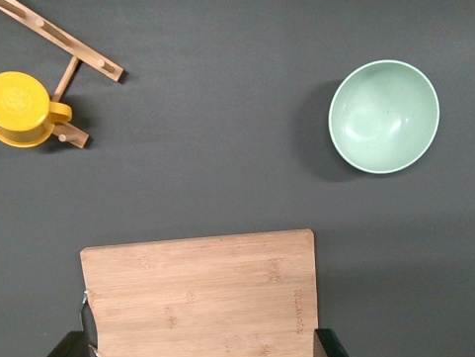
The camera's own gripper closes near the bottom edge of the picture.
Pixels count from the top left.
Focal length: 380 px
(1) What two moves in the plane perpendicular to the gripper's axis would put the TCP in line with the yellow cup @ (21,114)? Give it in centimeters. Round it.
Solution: 22 centimeters to the left and 14 centimeters up
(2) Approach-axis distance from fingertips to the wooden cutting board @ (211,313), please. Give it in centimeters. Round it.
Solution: about 38 centimeters
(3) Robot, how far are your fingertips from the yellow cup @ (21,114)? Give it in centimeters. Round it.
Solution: about 37 centimeters
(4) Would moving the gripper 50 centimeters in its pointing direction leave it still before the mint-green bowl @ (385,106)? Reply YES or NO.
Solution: NO
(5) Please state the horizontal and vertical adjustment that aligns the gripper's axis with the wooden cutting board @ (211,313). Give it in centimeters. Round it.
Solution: 1 centimeter to the left and 12 centimeters down
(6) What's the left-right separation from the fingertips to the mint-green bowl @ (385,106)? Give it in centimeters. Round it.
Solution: 22 centimeters to the right
